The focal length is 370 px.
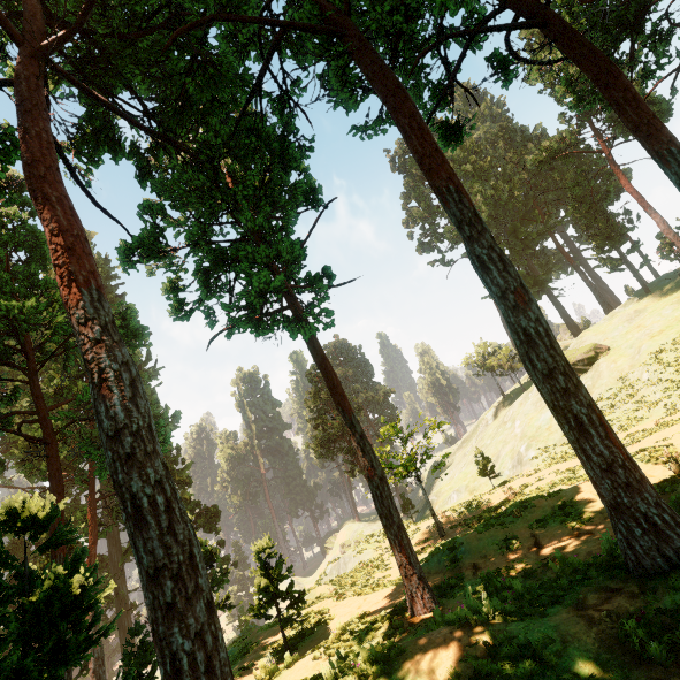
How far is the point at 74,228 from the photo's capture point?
20.1ft

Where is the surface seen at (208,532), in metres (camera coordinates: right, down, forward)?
(-14.01, 20.51, 39.50)

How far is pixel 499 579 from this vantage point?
9.77m

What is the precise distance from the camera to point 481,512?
23.4 meters

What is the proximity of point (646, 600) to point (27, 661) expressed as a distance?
982cm

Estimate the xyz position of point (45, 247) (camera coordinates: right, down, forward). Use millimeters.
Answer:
(-16020, -5019, 19969)

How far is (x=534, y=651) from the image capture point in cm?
525

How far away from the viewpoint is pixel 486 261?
7616mm

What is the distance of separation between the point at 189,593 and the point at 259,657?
1175 centimetres

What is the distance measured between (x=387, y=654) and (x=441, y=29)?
53.2 ft

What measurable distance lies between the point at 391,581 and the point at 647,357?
93.1 feet

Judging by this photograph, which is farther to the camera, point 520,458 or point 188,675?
point 520,458

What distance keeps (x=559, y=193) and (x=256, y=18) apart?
64.1 meters

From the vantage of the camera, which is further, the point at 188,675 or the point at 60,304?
the point at 60,304

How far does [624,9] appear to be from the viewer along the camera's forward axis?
18.3m

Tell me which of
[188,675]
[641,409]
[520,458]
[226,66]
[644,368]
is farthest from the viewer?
[520,458]

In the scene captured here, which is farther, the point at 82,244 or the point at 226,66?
the point at 226,66

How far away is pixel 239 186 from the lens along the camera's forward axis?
471 inches

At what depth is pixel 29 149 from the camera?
6663 millimetres

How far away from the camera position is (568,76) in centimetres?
2102

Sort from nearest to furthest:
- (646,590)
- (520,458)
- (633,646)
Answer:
(633,646), (646,590), (520,458)

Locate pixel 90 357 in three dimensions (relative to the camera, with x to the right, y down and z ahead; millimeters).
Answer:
(-3543, 242, 5224)

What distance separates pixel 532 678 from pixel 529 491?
710 inches
